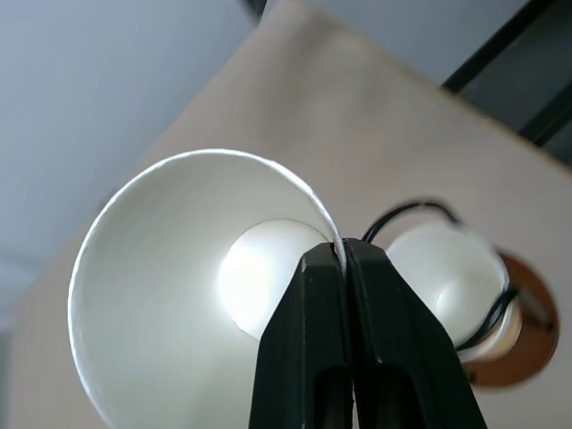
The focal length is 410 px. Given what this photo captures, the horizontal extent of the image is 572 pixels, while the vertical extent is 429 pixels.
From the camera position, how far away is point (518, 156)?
12.68 inches

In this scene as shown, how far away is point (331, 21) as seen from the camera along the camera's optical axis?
1.600ft

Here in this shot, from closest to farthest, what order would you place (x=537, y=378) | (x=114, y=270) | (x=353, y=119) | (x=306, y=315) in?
(x=306, y=315)
(x=114, y=270)
(x=537, y=378)
(x=353, y=119)

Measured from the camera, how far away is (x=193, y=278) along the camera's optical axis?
0.15 m

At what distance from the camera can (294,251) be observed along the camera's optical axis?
0.15 metres

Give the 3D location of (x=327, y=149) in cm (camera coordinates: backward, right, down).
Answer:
(-43.1, 4.3, -6.8)

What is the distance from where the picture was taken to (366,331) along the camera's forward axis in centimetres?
6.4

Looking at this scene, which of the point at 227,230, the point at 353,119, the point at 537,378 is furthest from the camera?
the point at 353,119

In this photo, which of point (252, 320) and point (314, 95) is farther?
point (314, 95)

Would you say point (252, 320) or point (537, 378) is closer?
point (252, 320)

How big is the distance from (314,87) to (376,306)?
43.6 centimetres

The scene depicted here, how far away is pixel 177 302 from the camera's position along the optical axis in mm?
138

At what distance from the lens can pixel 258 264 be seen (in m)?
0.15

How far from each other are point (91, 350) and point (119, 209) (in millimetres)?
35

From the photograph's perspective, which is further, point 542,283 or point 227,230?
point 542,283

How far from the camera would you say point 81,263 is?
0.336ft

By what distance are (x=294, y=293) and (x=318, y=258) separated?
0.01 m

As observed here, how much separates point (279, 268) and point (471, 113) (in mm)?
284

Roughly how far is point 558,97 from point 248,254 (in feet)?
3.00

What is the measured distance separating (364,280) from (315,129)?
0.39 meters

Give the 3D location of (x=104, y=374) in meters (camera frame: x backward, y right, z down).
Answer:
(-0.101, -0.044, 0.039)

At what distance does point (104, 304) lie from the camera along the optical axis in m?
0.11

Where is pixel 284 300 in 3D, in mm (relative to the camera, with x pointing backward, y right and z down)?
(-74, 0, 15)
